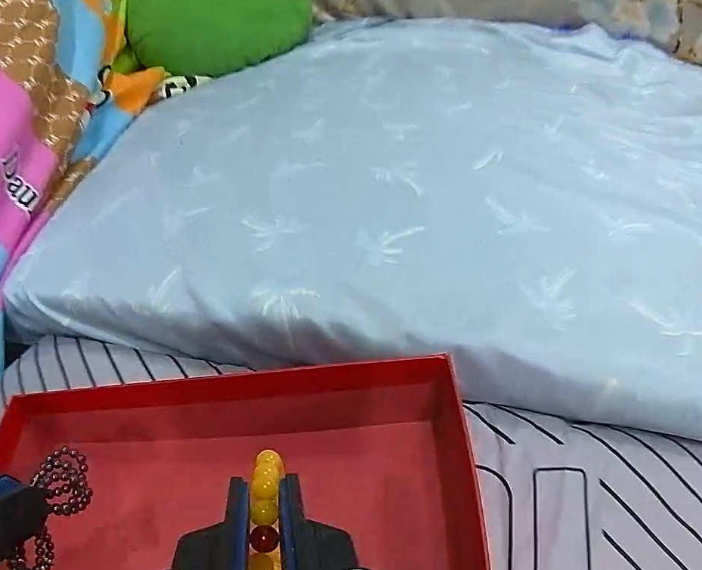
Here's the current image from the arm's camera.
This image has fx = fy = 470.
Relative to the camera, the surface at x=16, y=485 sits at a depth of 117 millimeters.
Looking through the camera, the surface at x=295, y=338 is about 249 millimeters away.
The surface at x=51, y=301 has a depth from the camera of 306 millimeters.
